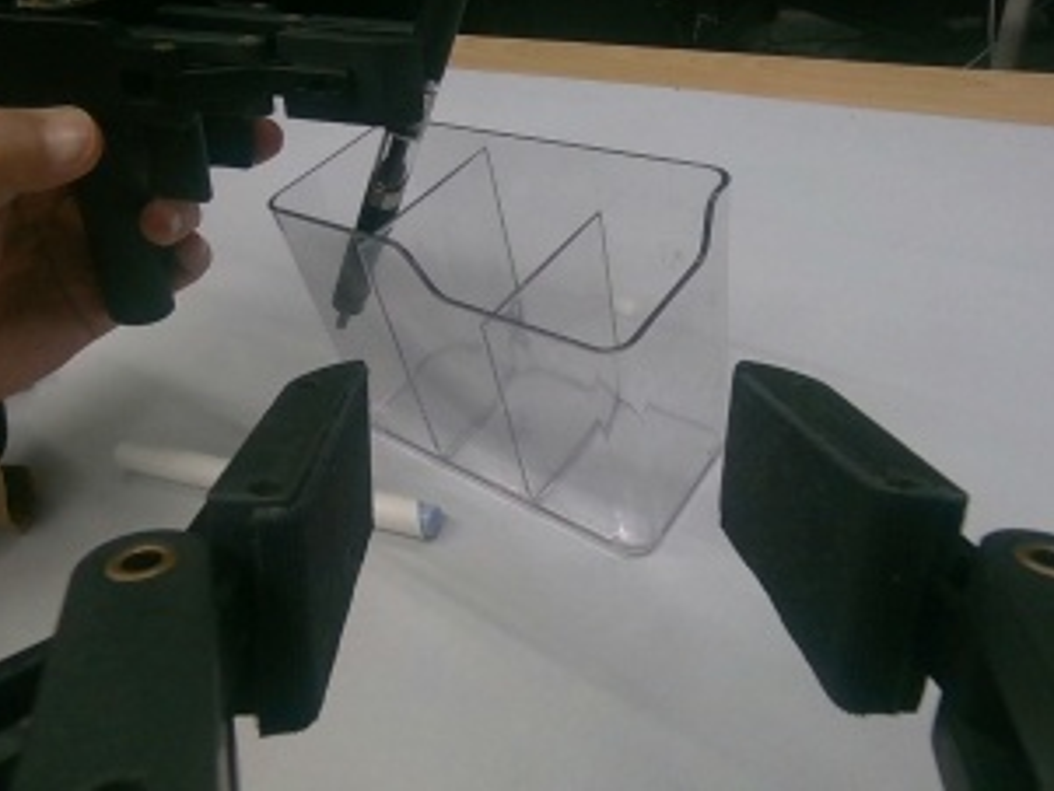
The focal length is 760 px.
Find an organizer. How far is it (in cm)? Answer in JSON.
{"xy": [558, 355], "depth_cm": 18.7}
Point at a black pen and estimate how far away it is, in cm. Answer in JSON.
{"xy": [390, 173], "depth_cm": 22.6}
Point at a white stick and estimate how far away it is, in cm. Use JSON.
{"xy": [404, 516], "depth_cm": 25.2}
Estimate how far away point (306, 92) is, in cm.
21.1
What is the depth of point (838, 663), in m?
0.074
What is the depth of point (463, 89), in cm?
53.8
